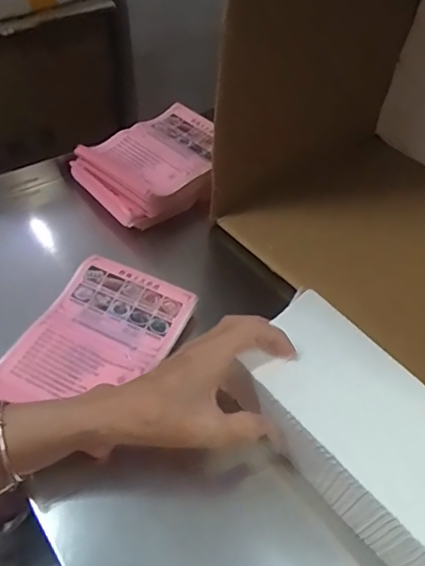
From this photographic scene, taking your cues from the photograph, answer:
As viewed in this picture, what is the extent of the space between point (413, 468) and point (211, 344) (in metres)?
0.170

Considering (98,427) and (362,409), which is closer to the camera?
(98,427)

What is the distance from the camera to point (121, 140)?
1.956 ft

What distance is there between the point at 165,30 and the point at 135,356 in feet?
1.951

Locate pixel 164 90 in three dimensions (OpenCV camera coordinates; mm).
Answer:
(-84, -338, 879)

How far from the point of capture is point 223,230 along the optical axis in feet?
1.843

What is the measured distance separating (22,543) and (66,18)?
92.5 cm

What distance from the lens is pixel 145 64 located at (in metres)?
0.827

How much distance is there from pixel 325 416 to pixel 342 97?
0.376 m

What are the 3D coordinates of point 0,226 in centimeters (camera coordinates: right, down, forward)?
(-24.9, -6.6, 59.4)

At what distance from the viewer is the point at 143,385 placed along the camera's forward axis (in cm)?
35.1

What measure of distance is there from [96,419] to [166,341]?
0.436 feet

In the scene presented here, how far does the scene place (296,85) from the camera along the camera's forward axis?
1.711 ft

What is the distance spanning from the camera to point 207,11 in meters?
0.826

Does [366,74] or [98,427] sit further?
[366,74]

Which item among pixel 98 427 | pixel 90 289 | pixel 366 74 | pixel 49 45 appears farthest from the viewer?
pixel 49 45

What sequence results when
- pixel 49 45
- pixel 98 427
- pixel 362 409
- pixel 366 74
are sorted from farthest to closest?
pixel 49 45 > pixel 366 74 > pixel 362 409 > pixel 98 427

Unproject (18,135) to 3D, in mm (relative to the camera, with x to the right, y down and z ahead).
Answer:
(-307, -234, 800)

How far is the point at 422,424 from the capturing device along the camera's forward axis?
379 millimetres

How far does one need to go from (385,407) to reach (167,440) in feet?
0.566

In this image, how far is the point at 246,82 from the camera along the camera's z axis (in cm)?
47.6

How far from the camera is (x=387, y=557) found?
356 millimetres

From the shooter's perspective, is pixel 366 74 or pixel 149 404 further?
pixel 366 74
